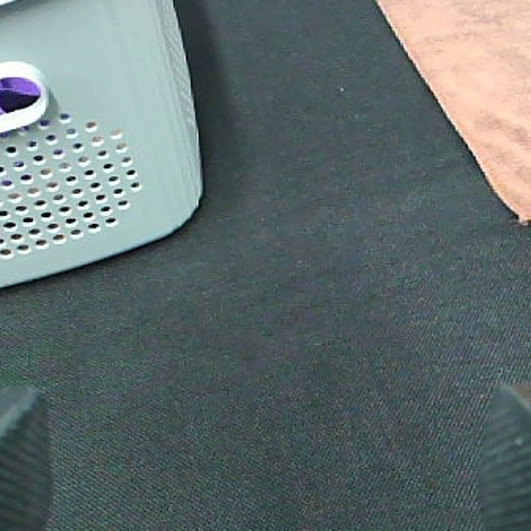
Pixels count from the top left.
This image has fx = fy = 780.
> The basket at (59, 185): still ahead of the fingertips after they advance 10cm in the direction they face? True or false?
true
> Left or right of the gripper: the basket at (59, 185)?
Left!
